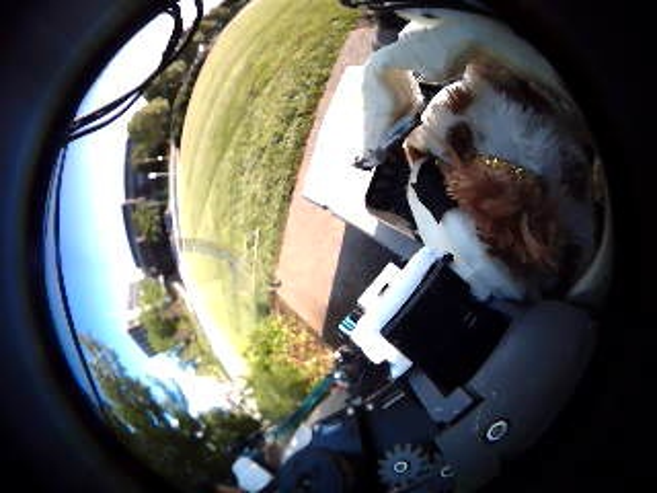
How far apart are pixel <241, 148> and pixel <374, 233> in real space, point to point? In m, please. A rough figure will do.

2.3

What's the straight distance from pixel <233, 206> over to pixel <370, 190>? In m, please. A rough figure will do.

2.5

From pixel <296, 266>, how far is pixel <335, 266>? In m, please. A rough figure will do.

0.5

